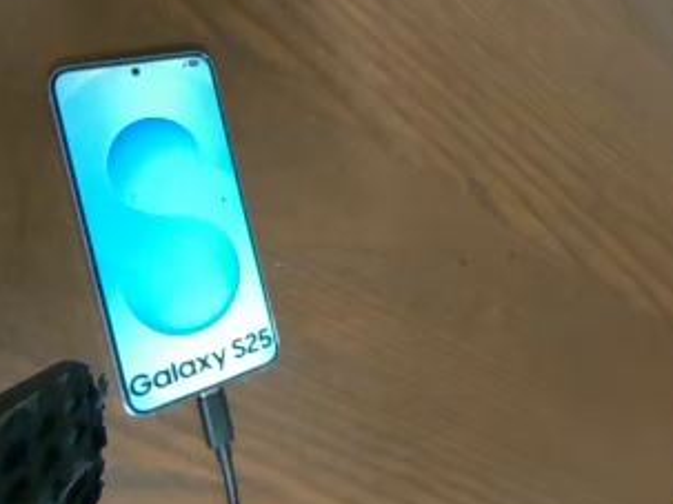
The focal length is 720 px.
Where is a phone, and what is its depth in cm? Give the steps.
Location: (138, 107)
Edges: (127, 62), (205, 390)
Span in pixels = √((205 - 127)² + (390 - 62)²) = 337 px
Real span ≈ 14.4 cm
Depth = focal length · real span / span in pixels = 720 · 14.4 / 337 = 30.8 cm
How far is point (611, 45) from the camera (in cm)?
53.1
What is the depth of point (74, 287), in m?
0.290
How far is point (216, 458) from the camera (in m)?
0.316
